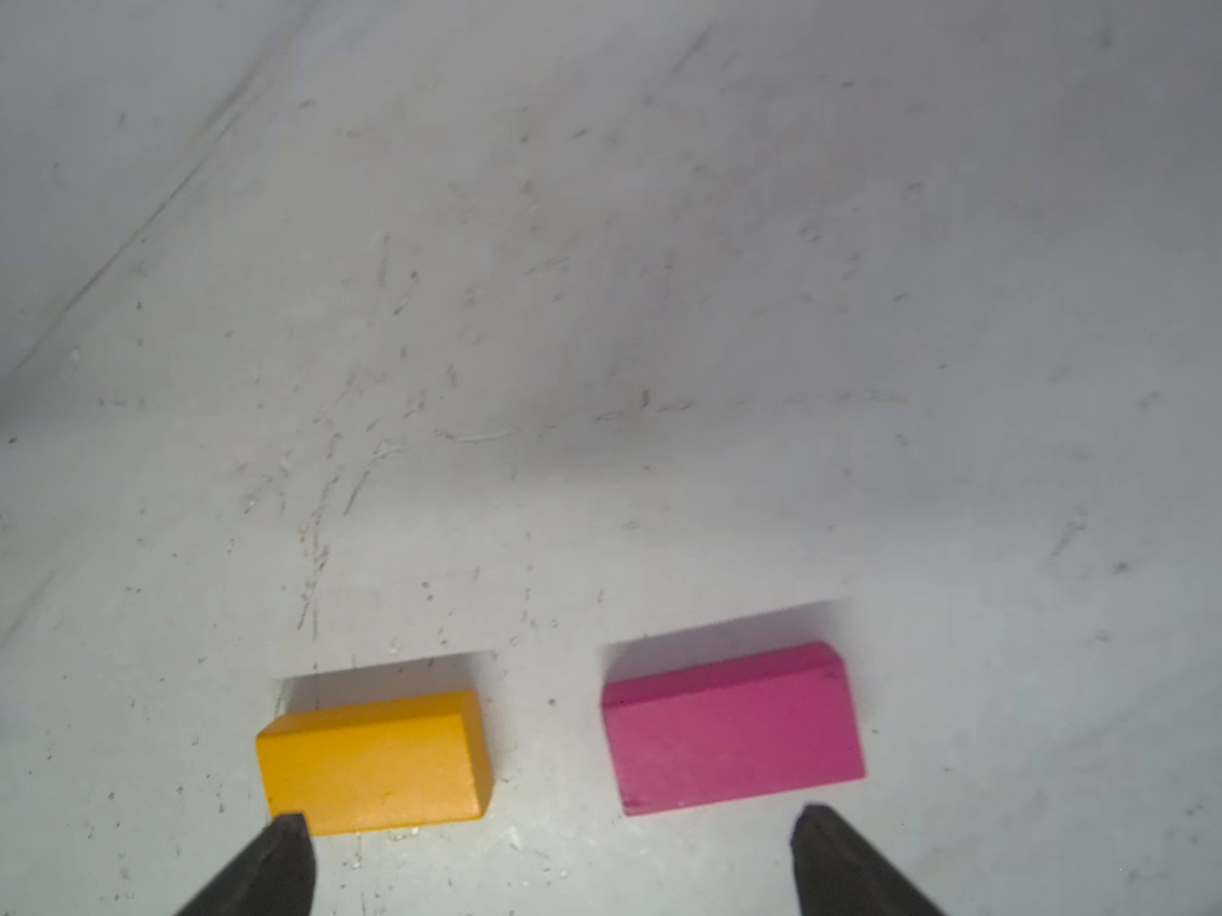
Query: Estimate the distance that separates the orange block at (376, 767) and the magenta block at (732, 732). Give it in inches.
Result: 3.7
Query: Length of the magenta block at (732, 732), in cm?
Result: 6.0
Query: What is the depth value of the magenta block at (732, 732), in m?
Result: 0.145
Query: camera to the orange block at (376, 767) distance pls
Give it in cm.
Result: 15.8
